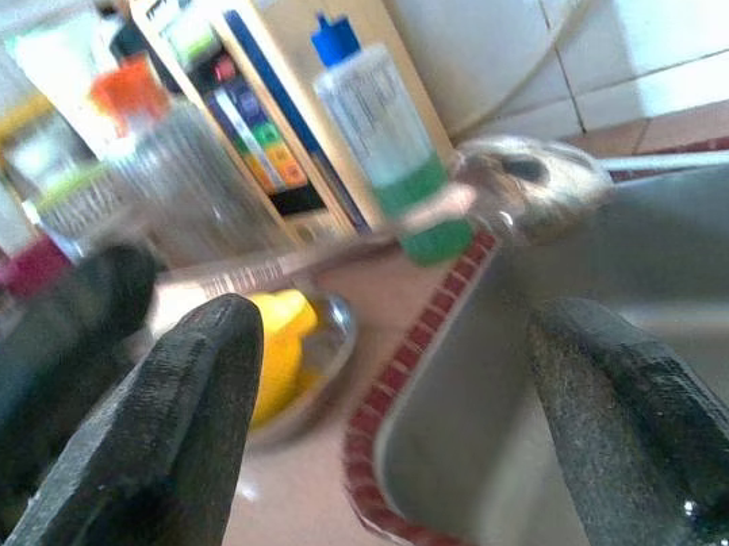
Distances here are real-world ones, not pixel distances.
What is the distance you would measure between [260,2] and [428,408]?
1.050 feet

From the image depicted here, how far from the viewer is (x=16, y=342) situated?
13.1 cm

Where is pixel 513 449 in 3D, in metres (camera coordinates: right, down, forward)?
(0.120, 0.143, 0.440)

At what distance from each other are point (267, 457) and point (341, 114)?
251 mm

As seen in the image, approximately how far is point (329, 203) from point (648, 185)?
10.15 inches

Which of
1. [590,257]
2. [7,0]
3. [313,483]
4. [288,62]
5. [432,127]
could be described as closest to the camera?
[313,483]

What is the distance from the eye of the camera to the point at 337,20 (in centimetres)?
38.9

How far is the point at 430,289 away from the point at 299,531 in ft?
0.694

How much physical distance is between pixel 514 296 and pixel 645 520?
0.419 meters

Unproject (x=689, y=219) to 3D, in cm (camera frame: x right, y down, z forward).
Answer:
(24.5, -4.0, 41.7)

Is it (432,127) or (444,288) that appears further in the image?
(432,127)

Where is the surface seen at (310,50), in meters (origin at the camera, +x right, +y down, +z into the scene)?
(-0.043, -0.174, 0.428)

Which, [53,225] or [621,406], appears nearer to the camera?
[621,406]

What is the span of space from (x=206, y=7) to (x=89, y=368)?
36.4cm

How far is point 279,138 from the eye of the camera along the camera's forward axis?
0.471m

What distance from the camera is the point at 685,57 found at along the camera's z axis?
1.444ft

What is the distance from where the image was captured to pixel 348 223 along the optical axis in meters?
0.496

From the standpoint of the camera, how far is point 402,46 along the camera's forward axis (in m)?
0.519

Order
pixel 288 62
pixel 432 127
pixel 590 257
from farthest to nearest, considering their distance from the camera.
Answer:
1. pixel 432 127
2. pixel 590 257
3. pixel 288 62

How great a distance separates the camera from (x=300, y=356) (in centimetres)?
40.2

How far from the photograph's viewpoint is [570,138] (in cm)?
52.3

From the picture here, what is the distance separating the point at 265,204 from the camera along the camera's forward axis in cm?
49.6

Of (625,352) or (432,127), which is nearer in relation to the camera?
(625,352)
